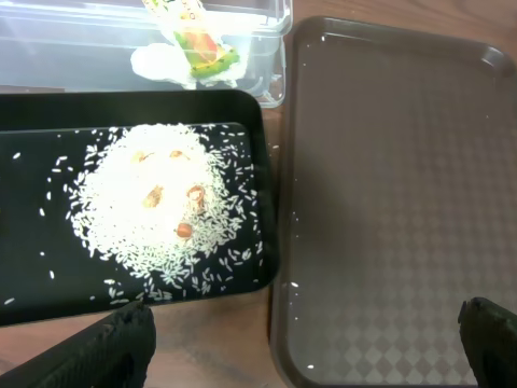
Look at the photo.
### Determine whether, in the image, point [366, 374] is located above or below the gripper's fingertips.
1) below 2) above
1)

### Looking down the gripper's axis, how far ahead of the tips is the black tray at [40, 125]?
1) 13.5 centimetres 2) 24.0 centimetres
2)

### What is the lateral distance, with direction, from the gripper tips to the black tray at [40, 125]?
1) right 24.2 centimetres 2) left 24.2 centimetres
2)

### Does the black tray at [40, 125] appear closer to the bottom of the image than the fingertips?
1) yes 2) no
2)

